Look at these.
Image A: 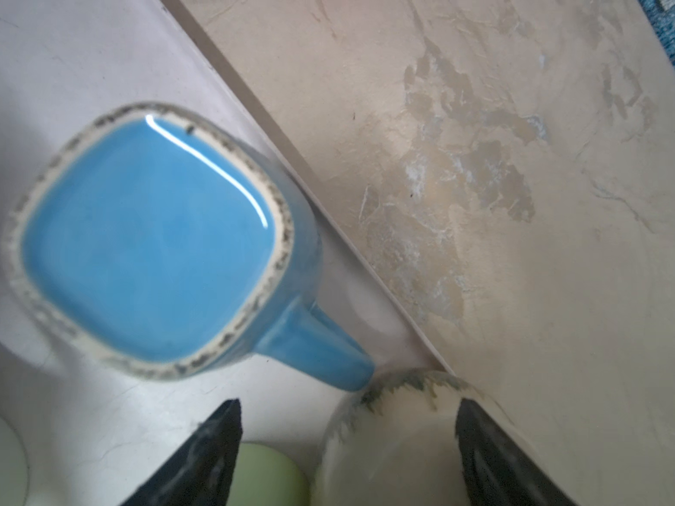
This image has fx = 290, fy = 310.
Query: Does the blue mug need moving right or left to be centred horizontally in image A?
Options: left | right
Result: right
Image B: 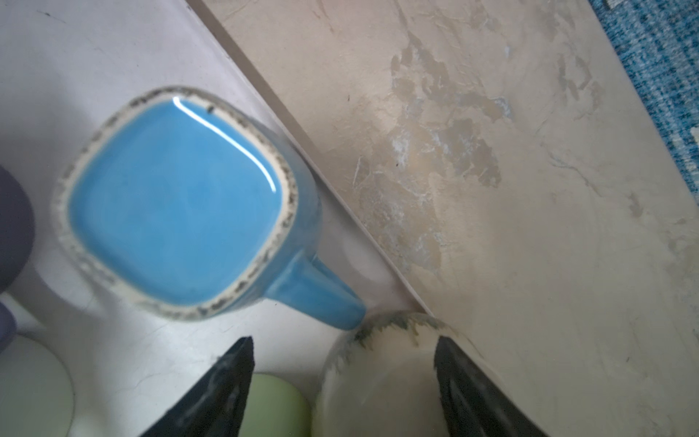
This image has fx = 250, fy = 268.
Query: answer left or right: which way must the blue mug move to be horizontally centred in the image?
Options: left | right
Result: right
